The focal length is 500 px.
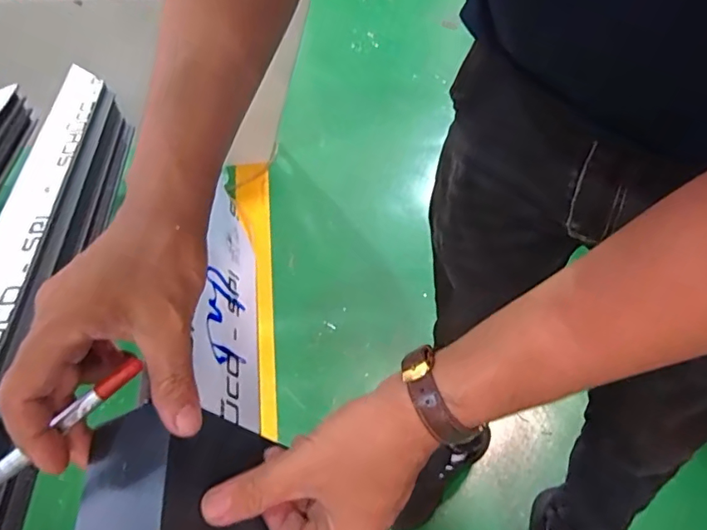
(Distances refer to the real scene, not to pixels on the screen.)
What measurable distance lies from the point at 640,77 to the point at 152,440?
36.4 centimetres

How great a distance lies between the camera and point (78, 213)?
1.554 feet

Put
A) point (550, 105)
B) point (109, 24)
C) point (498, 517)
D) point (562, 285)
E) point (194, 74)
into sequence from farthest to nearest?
point (109, 24)
point (498, 517)
point (550, 105)
point (194, 74)
point (562, 285)

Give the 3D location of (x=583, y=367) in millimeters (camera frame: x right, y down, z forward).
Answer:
(110, 49, 232)

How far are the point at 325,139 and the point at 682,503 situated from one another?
201.3 cm

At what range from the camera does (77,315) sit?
0.256 meters

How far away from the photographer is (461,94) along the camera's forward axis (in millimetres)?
517

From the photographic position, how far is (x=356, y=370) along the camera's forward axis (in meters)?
1.231

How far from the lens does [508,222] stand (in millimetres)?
533

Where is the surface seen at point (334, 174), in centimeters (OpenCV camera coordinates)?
(-9.0, -45.3, 248.1)

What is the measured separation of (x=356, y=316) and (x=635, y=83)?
1.062 meters

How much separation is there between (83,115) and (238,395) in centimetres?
37.9

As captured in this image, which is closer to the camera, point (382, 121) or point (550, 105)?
point (550, 105)

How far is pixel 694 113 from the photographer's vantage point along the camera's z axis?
0.972ft

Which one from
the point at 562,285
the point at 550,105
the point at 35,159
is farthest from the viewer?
the point at 35,159

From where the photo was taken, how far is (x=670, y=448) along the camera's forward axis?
1.863 ft

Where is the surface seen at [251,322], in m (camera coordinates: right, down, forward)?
(-0.084, 0.048, 0.417)

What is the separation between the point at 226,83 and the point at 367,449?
230mm

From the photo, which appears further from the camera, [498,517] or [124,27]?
[124,27]

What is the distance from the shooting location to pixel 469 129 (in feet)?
1.668

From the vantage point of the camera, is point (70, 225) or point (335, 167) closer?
point (70, 225)

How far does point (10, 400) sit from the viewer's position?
251 millimetres

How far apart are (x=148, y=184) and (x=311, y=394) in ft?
3.232
